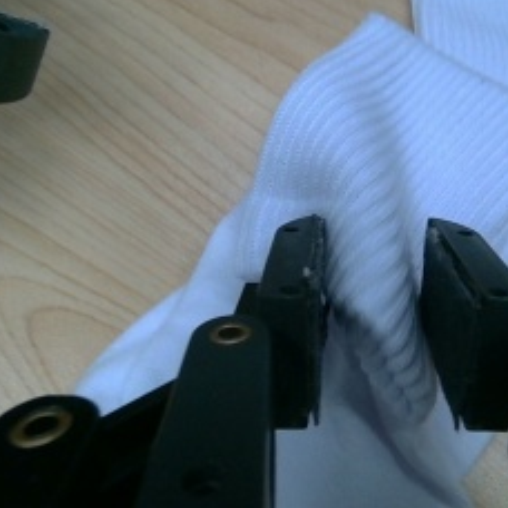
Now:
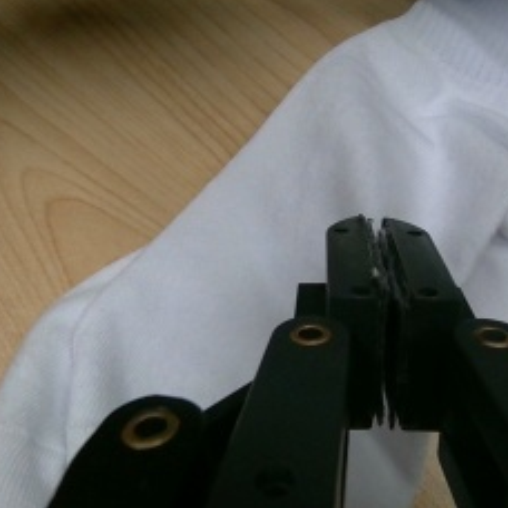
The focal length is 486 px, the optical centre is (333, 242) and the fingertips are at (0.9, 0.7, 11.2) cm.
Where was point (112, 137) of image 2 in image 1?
[88, 225]
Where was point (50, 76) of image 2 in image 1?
[8, 161]
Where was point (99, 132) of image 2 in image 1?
[71, 221]
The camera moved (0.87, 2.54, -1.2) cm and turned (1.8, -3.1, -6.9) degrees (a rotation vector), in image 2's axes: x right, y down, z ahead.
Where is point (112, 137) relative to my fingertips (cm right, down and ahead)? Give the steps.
Same point in image 1: (88, 225)
Lens distortion: small
Without the rotation = (88, 225) rotated by (-1.8, 3.1, 6.9) degrees = (123, 214)
Disparity in y = 214 - 137 = 77 px
Pixels from centre = 214 - 242 = -28 px
Depth = (focal length * move down - pixels from centre * move ahead) / disparity = (486 * 2.54 - (-28) * (-1.2)) / 77 = (1234.44 - 33.6) / 77 = 1200.84 / 77 = 15.6 cm
Right of the camera = (x - centre x) * depth / focal length = (112 - 333) * 15.6 / 486 = -7.1 cm
Down from the camera = (y - centre y) * depth / focal length = (137 - 242) * 15.6 / 486 = -3.4 cm
From the fingertips = (right, down, depth) - fingertips = (-7.1, -3.4, 15.6) - (0.9, 0.7, 11.2) = (-8.0, -4.1, 4.4) cm
Between the fingers? no
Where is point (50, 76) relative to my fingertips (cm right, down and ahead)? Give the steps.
Same point in image 1: (8, 161)
Lens distortion: small
Without the rotation = (8, 161) rotated by (-1.8, 3.1, 6.9) degrees = (57, 144)
Disparity in y = 144 - 76 = 68 px
Pixels from centre = 144 - 242 = -98 px
Depth = (focal length * move down - pixels from centre * move ahead) / disparity = (486 * 2.54 - (-98) * (-1.2)) / 68 = (1234.44 - 117.6) / 68 = 1116.84 / 68 = 16.4 cm
Right of the camera = (x - centre x) * depth / focal length = (50 - 333) * 16.4 / 486 = -9.5 cm
Down from the camera = (y - centre y) * depth / focal length = (76 - 242) * 16.4 / 486 = -5.6 cm
From the fingertips = (right, down, depth) - fingertips = (-9.5, -5.6, 16.4) - (0.9, 0.7, 11.2) = (-10.4, -6.3, 5.2) cm
Between the fingers? no
